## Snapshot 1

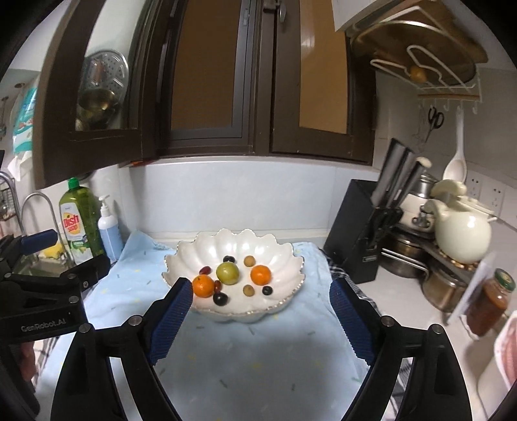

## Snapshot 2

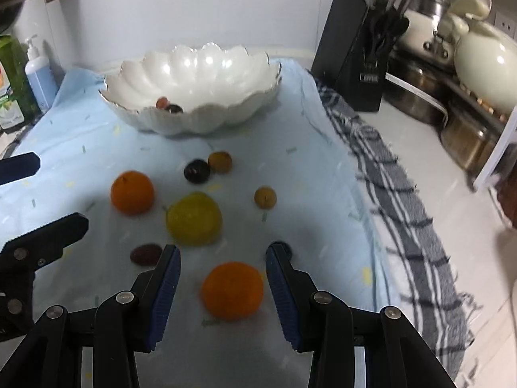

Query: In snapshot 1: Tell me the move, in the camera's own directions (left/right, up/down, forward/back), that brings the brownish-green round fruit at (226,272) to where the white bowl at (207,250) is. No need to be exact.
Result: left 6 cm, then up 3 cm, then forward 9 cm
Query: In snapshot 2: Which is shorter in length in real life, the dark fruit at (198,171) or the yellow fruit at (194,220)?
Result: the dark fruit
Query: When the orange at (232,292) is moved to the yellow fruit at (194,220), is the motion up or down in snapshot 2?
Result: up
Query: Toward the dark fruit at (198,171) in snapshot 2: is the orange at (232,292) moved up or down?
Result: up
